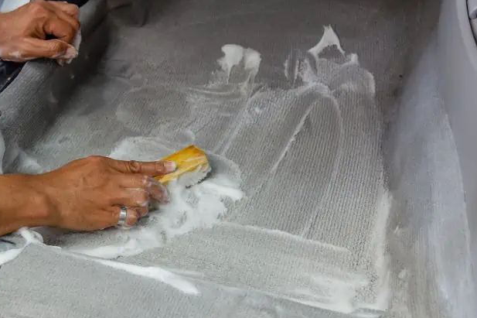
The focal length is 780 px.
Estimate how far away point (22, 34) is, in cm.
124.8
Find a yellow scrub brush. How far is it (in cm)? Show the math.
Pixel: (187, 166)
Opposite edges: (158, 180), (206, 158)
Size in the image = √((206 - 158)² + (180 - 158)²) = 53 px
Physical size ≈ 8.2 cm
Depth = focal length · physical size / size in the image = 780 · 8.2 / 53 = 120.7 cm
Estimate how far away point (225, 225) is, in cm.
116.2
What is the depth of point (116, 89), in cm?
143.5
